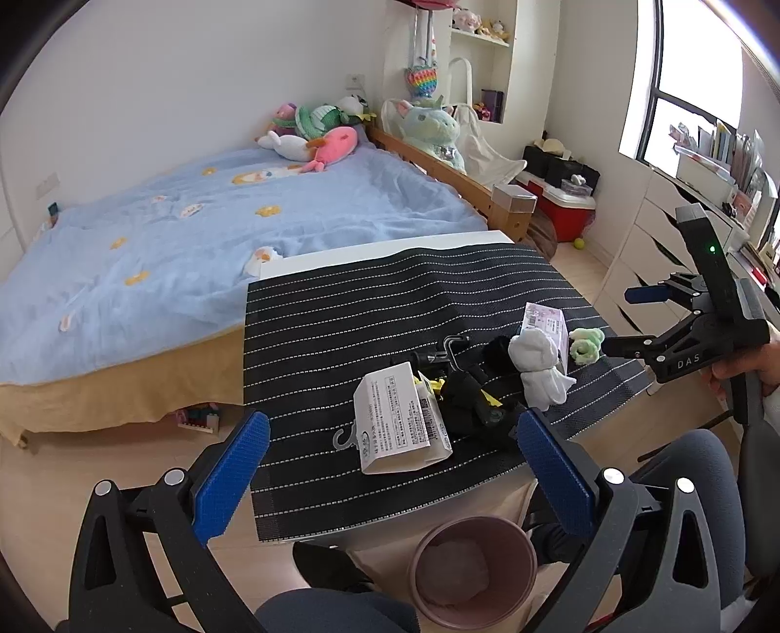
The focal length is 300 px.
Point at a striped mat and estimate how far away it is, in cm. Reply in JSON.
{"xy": [371, 312], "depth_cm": 31.9}
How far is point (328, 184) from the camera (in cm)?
80.6
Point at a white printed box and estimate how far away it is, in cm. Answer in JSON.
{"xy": [398, 424], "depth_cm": 18.3}
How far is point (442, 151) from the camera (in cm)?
103.0
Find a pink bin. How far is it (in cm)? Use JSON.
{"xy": [473, 570], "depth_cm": 44.8}
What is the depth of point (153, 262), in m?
0.50
